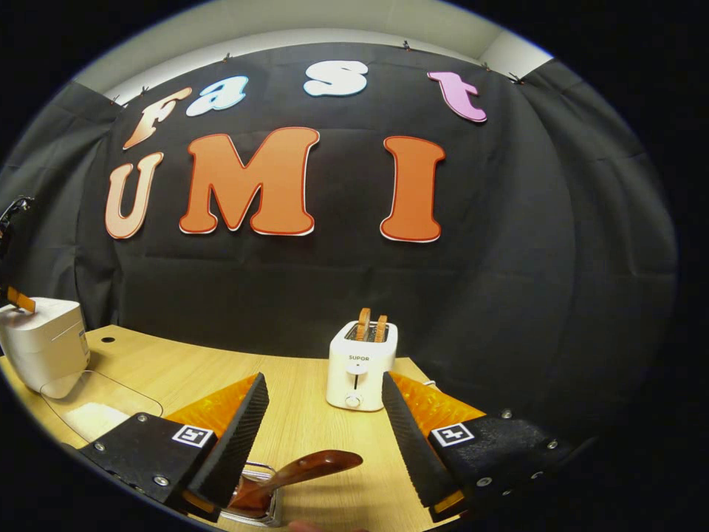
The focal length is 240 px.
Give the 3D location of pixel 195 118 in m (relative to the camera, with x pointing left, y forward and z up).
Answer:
(0.481, 0.488, 0.549)

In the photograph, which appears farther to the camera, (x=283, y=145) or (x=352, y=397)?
(x=283, y=145)

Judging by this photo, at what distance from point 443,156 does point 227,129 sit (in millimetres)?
610

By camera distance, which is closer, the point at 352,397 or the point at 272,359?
the point at 352,397

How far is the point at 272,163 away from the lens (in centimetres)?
52.1

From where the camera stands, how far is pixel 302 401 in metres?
0.431

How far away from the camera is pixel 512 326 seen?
50.0 centimetres

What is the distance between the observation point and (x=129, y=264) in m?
0.521

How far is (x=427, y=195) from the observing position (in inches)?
22.46

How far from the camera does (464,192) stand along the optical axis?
582 millimetres

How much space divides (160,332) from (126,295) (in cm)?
20.4

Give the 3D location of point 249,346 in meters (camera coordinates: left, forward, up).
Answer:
(0.300, 0.606, -0.265)

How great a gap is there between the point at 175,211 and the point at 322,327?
22.15 inches

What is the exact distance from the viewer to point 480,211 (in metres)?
0.584

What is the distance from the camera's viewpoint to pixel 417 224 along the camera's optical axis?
22.77 inches

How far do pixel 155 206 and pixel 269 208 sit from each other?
1.264 feet

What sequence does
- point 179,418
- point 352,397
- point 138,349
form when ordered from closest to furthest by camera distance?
point 179,418 → point 352,397 → point 138,349

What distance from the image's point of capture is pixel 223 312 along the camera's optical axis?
58.1 cm

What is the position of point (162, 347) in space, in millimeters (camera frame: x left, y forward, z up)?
(602, 534, -298)

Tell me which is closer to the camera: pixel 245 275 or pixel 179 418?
pixel 179 418

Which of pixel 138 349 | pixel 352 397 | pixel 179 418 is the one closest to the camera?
pixel 179 418

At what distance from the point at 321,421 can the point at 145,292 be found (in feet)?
2.248

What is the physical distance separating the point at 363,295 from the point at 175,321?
590 mm
